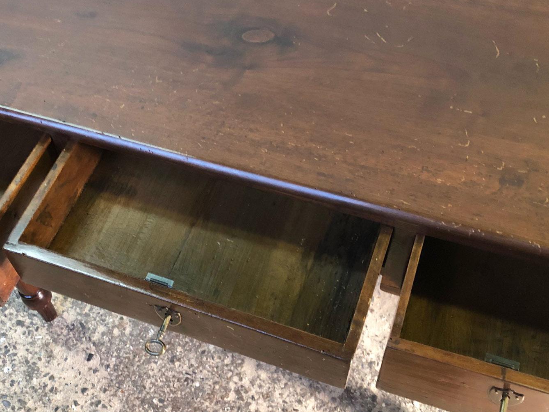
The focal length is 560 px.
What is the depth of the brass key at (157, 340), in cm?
72.5
